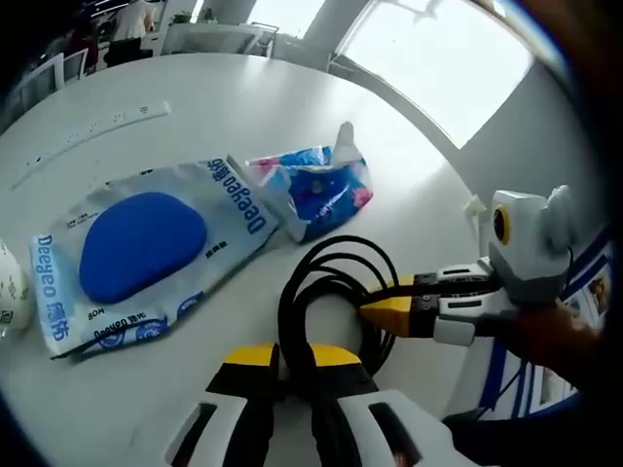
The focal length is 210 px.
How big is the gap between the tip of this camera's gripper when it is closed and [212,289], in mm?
73

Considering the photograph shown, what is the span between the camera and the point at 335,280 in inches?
7.23

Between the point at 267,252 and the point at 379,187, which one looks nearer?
the point at 267,252

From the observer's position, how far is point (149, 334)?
0.354ft

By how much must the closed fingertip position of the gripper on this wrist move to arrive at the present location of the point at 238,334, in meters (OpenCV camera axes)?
(-0.046, 0.015, 0.014)

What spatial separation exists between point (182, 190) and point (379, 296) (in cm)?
20.4

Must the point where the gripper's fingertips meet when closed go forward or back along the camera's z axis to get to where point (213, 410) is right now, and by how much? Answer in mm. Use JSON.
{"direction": "back", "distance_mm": 76}

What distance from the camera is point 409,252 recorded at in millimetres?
248

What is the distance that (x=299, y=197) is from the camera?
0.603ft

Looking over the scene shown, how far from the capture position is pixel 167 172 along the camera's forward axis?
162mm

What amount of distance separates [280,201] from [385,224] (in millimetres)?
151

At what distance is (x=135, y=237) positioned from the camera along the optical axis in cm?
12.6

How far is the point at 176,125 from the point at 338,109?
1.150ft

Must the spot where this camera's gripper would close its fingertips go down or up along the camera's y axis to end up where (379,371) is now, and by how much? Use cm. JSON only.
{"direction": "down", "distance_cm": 6.8}

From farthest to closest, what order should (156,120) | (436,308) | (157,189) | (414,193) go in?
1. (414,193)
2. (156,120)
3. (157,189)
4. (436,308)

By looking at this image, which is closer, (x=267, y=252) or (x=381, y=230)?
(x=267, y=252)

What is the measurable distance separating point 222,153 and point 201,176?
5.3cm

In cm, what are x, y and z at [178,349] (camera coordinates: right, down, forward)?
(-9.1, 7.5, 11.6)

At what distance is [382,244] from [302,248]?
104mm

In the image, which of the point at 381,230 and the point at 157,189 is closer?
the point at 157,189

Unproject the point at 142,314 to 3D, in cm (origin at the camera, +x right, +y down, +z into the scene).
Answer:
(-11.8, 5.0, 11.0)

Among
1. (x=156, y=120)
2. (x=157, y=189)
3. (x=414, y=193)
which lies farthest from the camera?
(x=414, y=193)

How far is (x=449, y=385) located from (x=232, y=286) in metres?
0.300

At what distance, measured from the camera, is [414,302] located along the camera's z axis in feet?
0.448

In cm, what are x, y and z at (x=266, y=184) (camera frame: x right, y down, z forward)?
(-3.2, -5.3, 17.0)

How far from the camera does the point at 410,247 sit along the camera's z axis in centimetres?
25.4

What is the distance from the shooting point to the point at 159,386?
95 mm
